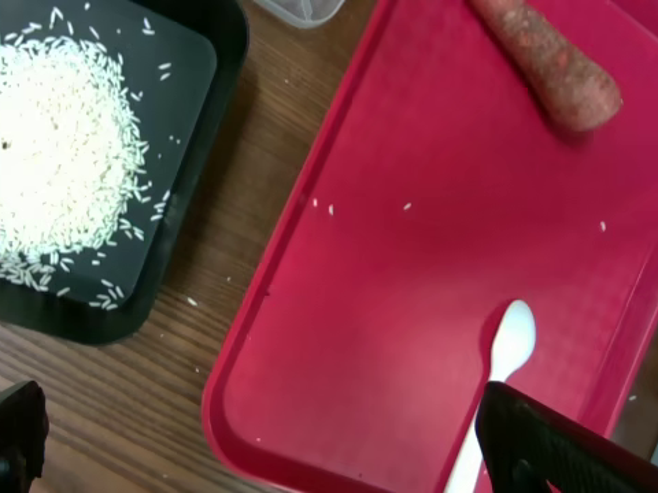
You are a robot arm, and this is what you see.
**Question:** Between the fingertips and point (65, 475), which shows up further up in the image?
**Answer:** the fingertips

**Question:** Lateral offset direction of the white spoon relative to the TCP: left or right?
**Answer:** right

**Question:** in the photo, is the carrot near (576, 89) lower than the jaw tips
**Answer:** no

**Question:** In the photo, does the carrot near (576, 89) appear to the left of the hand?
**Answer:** no

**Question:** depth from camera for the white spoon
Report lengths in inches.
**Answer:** 12.3

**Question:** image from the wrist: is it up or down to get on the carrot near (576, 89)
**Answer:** up

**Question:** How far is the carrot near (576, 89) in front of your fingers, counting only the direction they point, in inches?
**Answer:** 9.0

